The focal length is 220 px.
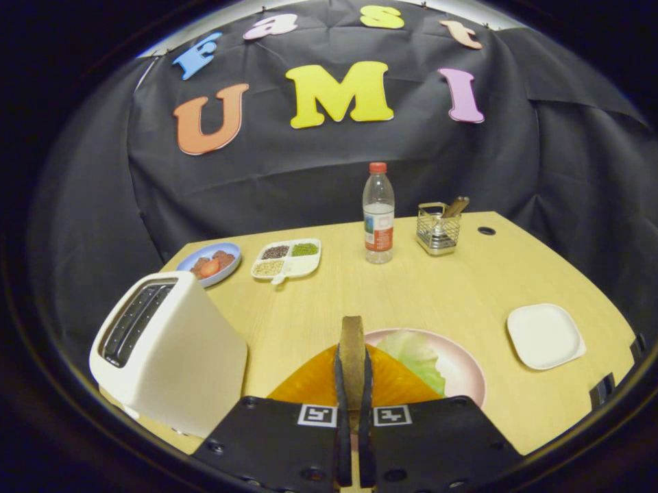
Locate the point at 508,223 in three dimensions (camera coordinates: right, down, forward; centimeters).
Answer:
(61.8, -9.8, 57.5)

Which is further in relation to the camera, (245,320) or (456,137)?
(456,137)

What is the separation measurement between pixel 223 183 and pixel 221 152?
131mm

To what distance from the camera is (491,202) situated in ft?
2.399

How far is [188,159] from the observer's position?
63.0 cm

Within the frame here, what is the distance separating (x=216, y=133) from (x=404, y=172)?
700 millimetres

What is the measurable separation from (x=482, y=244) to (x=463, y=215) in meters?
0.263

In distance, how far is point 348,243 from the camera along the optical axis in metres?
0.582

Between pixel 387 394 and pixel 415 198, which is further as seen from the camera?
pixel 415 198

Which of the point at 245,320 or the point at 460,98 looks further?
the point at 460,98

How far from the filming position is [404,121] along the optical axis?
0.614 m

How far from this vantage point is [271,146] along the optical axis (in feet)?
2.147

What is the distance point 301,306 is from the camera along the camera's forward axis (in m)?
0.369

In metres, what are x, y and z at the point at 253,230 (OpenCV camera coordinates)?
(-0.281, -0.068, 0.779)

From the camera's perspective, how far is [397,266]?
1.476 ft

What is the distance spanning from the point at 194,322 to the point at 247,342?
0.146 m

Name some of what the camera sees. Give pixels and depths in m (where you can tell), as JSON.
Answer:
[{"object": "white square tray", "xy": [545, 335]}, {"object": "wooden table", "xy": [423, 287], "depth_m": 0.365}, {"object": "white toaster", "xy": [170, 356]}, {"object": "pink plate", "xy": [468, 380], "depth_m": 0.165}, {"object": "utensil", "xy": [439, 228], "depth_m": 0.430}, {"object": "water bottle", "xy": [378, 216]}]

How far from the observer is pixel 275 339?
298 mm
